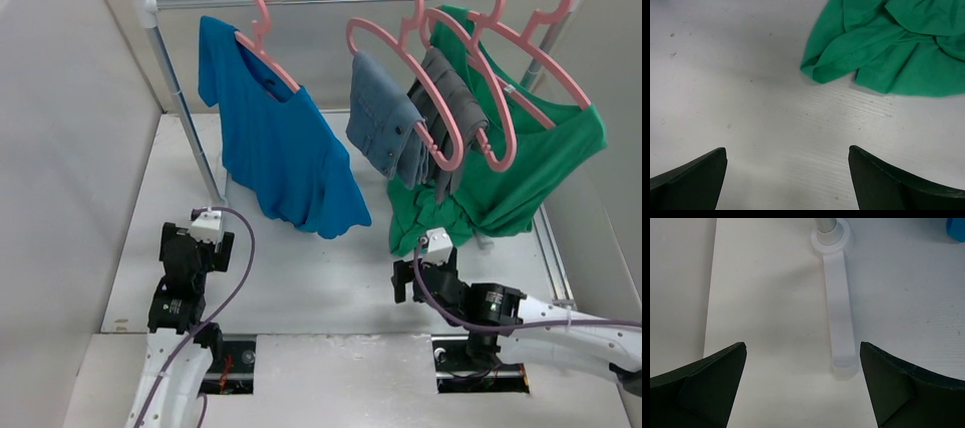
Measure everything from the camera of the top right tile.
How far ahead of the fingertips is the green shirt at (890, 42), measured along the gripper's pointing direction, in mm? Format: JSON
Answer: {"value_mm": 138}
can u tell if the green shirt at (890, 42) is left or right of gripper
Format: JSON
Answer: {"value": "right"}
